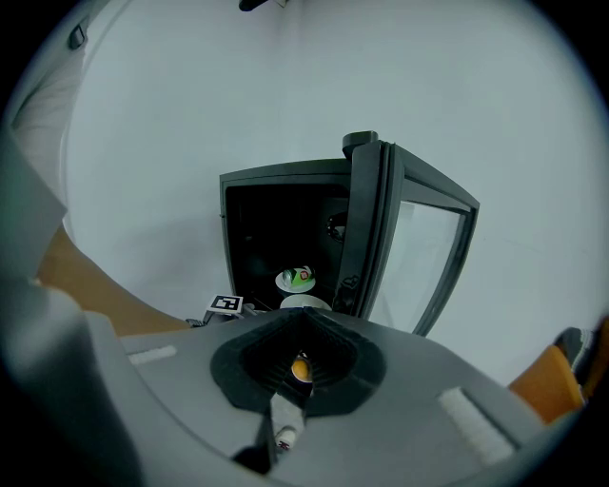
the point at (386, 241) depth: 11cm
deeper object, the point at (293, 316) vs the point at (243, 114): the point at (243, 114)
Distance (the point at (198, 224), the point at (282, 157)): 55cm
estimated depth of the point at (284, 118): 64cm
